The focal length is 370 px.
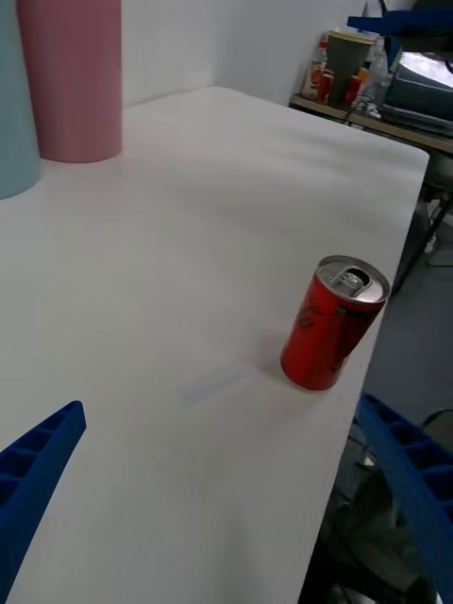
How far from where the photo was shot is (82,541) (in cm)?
20.7

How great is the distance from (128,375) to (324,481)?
0.533 feet

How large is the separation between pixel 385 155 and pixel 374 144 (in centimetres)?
6.2

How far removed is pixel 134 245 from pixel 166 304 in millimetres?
102

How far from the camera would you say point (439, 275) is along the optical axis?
2.04m

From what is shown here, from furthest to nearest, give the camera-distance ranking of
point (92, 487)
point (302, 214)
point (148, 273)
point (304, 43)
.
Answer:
point (304, 43), point (302, 214), point (148, 273), point (92, 487)

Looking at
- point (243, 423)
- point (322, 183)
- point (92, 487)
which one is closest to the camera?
point (92, 487)

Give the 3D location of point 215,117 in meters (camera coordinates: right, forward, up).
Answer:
(-0.021, 0.812, 0.410)

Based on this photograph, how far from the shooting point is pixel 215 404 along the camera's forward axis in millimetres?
284

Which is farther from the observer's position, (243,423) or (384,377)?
(384,377)

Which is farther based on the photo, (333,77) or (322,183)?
(333,77)

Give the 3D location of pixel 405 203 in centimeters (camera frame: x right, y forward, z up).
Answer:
(30.5, 62.4, 17.0)

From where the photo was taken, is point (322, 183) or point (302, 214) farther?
point (322, 183)

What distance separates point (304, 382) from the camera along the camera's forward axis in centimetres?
30.0

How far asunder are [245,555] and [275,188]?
50.1cm

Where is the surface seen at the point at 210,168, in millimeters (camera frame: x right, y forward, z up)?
(-23, 604, 221)

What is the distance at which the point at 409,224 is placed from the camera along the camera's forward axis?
1.865ft

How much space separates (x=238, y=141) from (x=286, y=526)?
2.205ft

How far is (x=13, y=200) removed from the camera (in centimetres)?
44.9

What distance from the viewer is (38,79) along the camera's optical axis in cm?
46.8

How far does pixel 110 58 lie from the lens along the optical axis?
494 millimetres

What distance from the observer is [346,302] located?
24.1 cm

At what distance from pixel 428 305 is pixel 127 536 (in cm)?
193.8
